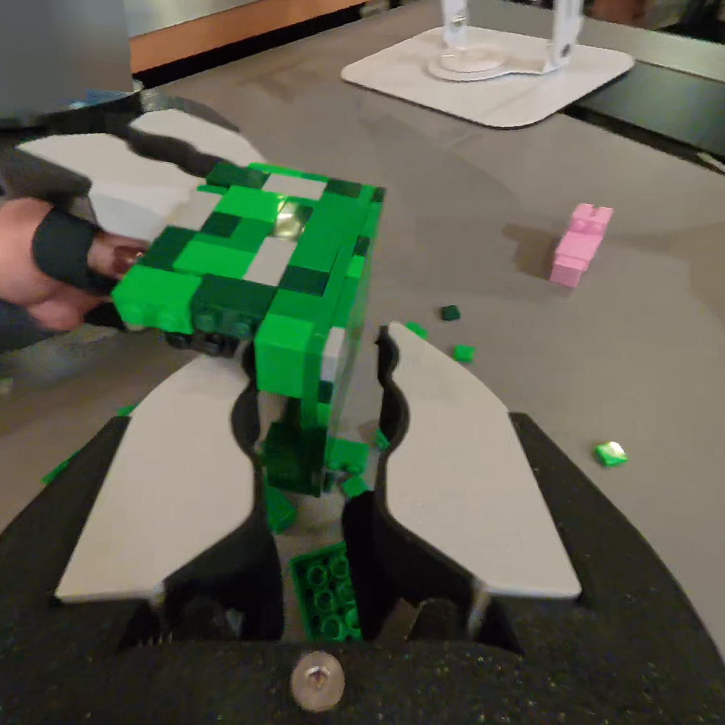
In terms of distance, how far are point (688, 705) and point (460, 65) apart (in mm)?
483

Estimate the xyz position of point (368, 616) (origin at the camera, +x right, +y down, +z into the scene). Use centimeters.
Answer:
(0.1, 8.4, 15.2)

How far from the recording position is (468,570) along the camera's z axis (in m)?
0.07

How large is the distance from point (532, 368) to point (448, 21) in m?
0.43

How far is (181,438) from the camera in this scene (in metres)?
0.08

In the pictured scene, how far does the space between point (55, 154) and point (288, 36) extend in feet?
1.88

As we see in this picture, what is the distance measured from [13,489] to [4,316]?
8.5 centimetres

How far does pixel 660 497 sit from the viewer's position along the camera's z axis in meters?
0.17

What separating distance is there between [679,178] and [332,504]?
0.29 metres

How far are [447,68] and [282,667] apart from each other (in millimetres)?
490

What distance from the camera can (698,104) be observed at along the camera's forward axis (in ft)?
1.17

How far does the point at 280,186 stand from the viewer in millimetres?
122

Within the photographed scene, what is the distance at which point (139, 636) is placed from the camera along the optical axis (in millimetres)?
59

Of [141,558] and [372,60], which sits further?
[372,60]

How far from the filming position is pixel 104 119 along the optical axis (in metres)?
0.17

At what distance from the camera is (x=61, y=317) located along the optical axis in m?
0.21

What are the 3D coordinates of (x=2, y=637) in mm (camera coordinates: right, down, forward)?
(-45, 34, 53)

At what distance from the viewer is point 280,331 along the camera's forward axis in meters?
0.09

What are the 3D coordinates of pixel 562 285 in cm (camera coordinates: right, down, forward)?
(10.2, -3.9, 24.7)
